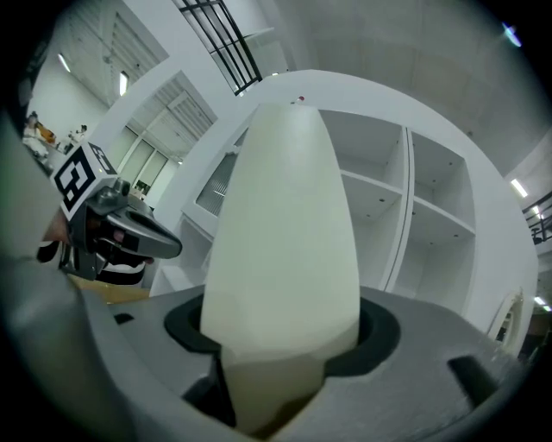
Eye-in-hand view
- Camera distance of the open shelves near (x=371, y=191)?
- 12.3 inches from the camera.
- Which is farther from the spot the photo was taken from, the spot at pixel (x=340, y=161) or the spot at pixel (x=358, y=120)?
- The spot at pixel (x=340, y=161) is further.
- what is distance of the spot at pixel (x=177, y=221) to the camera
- 35.0 inches, roughly.
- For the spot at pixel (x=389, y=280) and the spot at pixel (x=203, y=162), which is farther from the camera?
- The spot at pixel (x=203, y=162) is the more distant one.
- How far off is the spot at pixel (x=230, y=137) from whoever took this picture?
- 21.0 inches or so.
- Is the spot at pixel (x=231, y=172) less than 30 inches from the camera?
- Yes
